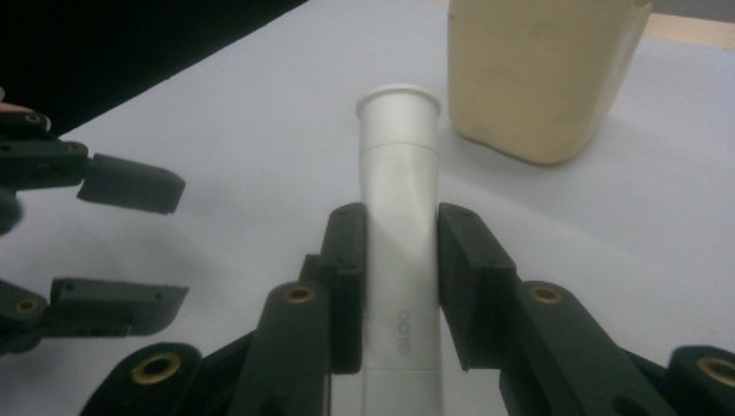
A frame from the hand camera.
* **the spot at pixel (179, 366) depth (from camera):** 58 millimetres.
* **shallower of the spot at pixel (562, 39) and the spot at pixel (226, 319):** The spot at pixel (562, 39).
* **the spot at pixel (699, 318) vs the spot at pixel (571, 184) closest:** The spot at pixel (699, 318).
* **distance from camera to the spot at pixel (560, 207):** 203 millimetres.
